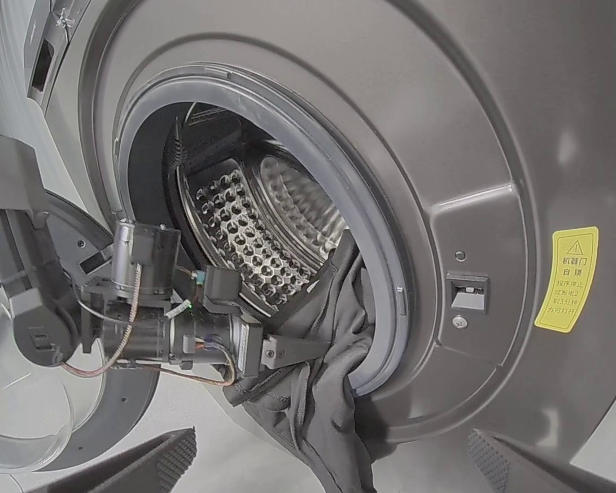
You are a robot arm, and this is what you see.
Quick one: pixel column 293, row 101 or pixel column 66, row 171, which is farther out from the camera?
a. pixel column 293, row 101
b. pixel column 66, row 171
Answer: b
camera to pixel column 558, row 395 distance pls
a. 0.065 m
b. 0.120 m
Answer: b
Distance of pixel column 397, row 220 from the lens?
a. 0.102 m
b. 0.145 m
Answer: b
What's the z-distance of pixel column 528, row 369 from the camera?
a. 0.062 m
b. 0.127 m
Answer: b
